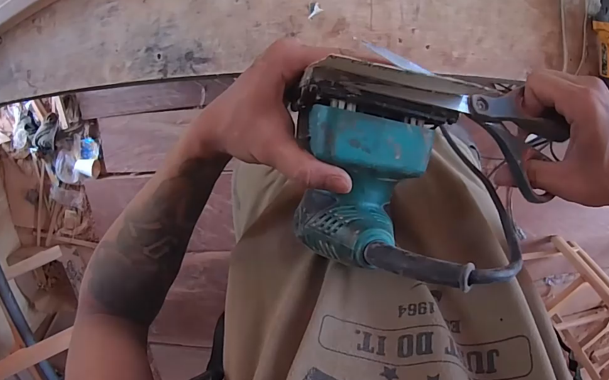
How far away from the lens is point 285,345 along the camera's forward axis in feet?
0.73

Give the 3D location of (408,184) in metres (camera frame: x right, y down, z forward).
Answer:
(0.091, -0.004, 0.333)

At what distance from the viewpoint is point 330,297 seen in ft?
0.86

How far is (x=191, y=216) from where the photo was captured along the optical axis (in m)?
0.34

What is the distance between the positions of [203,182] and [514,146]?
0.25 m

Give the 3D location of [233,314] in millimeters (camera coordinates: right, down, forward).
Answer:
(-53, 92, 272)

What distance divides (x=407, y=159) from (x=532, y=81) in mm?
120

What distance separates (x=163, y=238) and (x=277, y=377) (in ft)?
0.57

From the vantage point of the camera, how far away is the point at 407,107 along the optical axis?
0.24 meters

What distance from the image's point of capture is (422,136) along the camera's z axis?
0.25 m

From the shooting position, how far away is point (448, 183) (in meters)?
0.32

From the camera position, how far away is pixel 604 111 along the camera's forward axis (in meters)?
0.21

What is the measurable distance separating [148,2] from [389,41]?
1.204 feet

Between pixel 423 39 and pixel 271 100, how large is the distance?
374mm

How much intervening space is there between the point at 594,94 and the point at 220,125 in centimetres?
27.6

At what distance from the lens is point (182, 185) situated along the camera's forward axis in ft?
1.01

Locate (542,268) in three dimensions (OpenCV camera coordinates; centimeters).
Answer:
(113.6, 38.3, 157.1)

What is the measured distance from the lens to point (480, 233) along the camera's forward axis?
0.27 meters
